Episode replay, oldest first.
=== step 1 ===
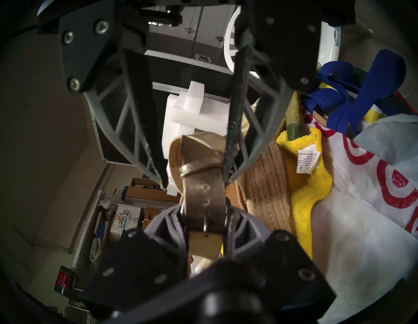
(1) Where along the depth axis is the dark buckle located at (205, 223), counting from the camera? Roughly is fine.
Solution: ~90 mm
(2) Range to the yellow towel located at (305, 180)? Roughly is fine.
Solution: ~160 mm
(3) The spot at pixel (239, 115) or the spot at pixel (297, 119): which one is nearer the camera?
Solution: The spot at pixel (239, 115)
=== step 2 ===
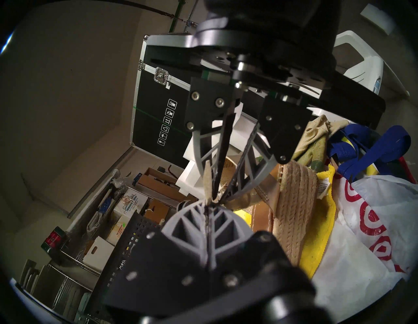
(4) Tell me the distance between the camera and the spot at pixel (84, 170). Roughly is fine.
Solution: ~2523 mm
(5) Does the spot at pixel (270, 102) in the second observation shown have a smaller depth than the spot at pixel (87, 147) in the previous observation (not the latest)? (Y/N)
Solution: Y
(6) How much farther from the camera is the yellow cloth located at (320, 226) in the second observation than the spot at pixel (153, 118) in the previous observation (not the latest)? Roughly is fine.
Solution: 95 mm
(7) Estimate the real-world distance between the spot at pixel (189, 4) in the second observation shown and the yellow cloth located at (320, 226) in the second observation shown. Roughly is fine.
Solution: ~3545 mm
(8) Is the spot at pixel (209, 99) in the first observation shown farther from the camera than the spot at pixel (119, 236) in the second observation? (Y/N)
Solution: N
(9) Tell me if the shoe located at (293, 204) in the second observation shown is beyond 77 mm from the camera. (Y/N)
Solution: Y
